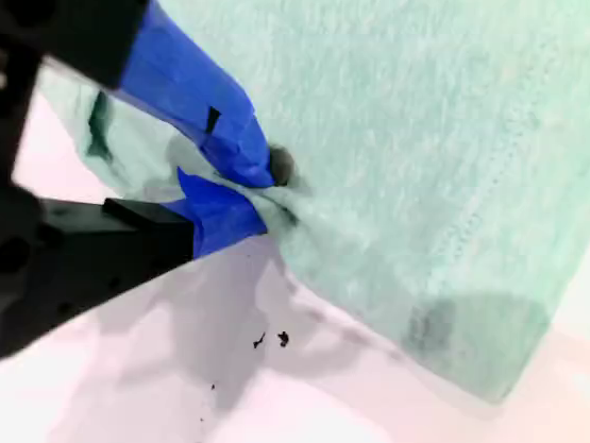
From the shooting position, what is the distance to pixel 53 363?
17.4 cm

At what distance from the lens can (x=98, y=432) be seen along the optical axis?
158mm

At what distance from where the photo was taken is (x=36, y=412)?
17.3cm

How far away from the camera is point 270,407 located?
0.128 meters

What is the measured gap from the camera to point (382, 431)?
111mm

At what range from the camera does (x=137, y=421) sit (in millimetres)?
151

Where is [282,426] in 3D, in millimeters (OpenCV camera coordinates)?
(-3, 60, 125)

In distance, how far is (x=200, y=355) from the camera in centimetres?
14.4

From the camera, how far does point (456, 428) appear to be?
4.05 inches

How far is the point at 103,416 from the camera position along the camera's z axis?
0.158 metres
